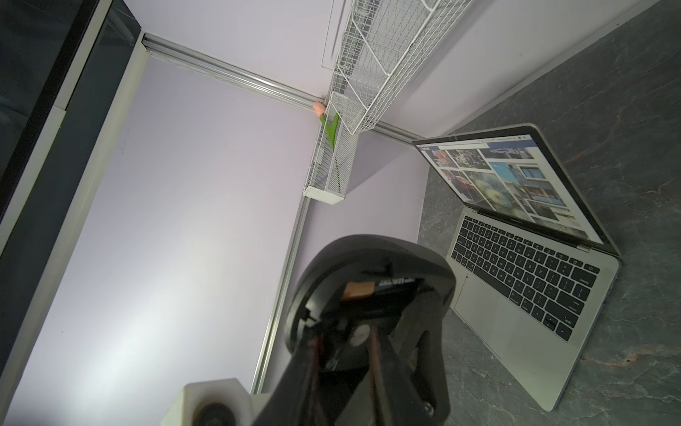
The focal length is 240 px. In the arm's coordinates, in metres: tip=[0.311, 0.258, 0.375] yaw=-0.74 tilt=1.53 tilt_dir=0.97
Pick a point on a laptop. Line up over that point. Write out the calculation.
Laptop: at (533, 256)
Going straight down, the gripper lands at: (343, 343)
Offset right in the picture ≈ -0.082 m (measured in the arm's xy plane; from this camera angle, the point appears right of the landing spot)
Offset up in the picture ≈ 0.232 m
Picture right, in the arm's axes = (cos(yaw), sin(yaw)) = (cos(-0.74), sin(-0.74)) = (0.738, -0.674)
Picture up, in the arm's axes = (-sin(yaw), cos(yaw)) = (0.674, 0.738)
Move = offset right · picture right + offset up · picture up = -0.082 · (0.738, -0.674) + 0.232 · (0.674, 0.738) = (0.096, 0.226) m
Target = tip + move = (0.311, 0.258) + (0.096, 0.226) = (0.407, 0.484) m
Distance to move = √(0.096² + 0.226²) = 0.246 m
Lined up already (within 0.02 m)? 0.246 ≥ 0.02, so no
